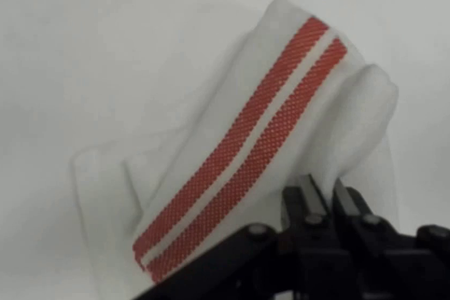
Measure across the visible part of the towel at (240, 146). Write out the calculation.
True size ~ 19.0 cm
Edge pixels: (93, 263), (359, 53)
Size in the image = sqrt((359 - 93)**2 + (263 - 53)**2) = 339 px
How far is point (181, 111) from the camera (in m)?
0.243
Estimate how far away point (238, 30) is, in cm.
24.7
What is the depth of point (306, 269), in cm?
9.9
